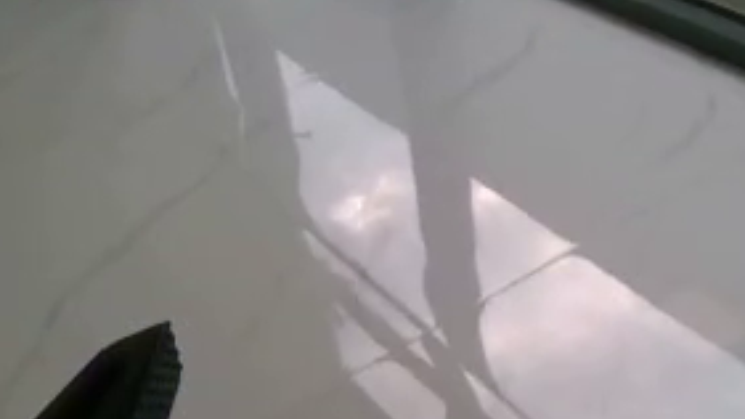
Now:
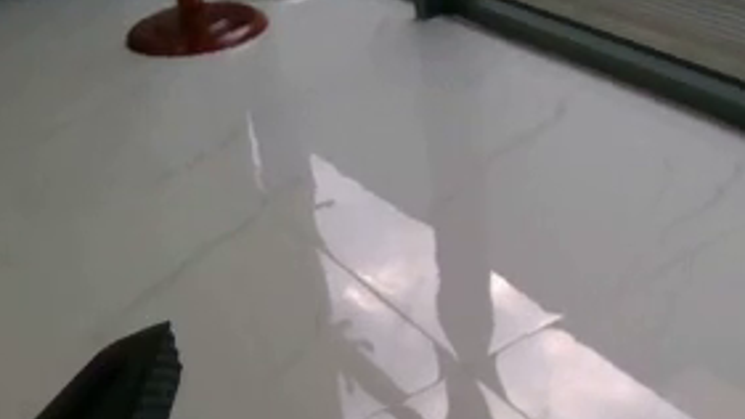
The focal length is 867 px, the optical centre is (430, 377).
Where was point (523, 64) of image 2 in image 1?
out of view
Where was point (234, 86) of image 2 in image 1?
[193, 23]
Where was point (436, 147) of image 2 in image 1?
[401, 87]
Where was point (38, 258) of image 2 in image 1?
out of view
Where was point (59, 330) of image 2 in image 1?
[18, 300]
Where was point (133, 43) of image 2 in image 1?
out of view
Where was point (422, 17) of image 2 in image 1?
out of view
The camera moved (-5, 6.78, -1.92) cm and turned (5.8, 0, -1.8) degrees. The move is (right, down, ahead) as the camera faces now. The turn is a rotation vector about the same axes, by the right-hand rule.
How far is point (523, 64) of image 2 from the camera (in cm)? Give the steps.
Same point in image 1: out of view, so can't triangulate
Depth by eye ≈ 191.0 cm
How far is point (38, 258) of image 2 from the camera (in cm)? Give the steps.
Same point in image 1: out of view, so can't triangulate
Depth by eye ≈ 145.8 cm
